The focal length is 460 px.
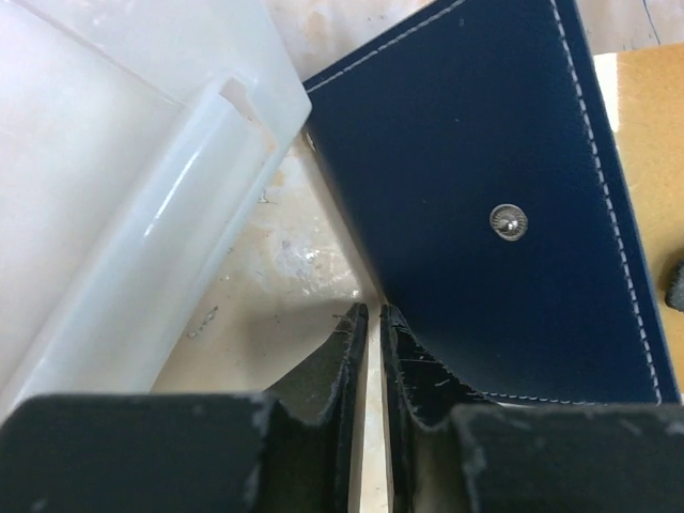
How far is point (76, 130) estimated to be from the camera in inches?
4.80

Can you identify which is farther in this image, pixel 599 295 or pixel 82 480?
pixel 599 295

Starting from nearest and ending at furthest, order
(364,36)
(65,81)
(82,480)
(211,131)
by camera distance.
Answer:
1. (82,480)
2. (211,131)
3. (65,81)
4. (364,36)

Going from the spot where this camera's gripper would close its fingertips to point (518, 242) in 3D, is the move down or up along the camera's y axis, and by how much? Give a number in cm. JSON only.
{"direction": "up", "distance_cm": 2.3}

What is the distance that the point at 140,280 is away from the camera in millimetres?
91

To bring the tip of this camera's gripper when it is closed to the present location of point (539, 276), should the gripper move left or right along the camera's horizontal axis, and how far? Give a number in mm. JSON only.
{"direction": "right", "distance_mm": 37}

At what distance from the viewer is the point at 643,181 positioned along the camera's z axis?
0.339ft

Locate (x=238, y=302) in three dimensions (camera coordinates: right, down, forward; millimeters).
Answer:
(-30, 14, 139)

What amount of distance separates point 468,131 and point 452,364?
52 mm

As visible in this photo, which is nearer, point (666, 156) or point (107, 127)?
point (666, 156)

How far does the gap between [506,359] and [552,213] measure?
43 millimetres

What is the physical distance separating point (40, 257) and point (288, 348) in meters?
0.070

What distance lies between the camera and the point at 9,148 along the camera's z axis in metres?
0.117

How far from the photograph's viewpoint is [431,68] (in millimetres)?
103

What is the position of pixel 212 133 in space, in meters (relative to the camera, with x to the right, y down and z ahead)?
(-0.025, -0.024, 0.092)

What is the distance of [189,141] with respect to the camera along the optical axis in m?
0.090

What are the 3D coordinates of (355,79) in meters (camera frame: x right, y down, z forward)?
(0.003, -0.044, 0.115)

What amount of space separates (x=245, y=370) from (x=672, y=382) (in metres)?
0.111

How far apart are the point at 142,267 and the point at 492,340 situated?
87 millimetres

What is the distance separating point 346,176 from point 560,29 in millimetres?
65

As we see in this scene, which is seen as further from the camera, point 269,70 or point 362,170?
point 362,170

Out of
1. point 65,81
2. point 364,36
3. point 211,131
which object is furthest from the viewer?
point 364,36

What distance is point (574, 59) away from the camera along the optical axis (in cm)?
8.7

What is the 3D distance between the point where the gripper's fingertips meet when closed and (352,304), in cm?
0.8

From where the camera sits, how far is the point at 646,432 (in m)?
0.030

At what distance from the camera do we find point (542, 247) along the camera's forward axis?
104 mm

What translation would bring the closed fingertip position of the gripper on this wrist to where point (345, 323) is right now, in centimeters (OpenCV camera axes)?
(-0.9, -0.1, -1.9)
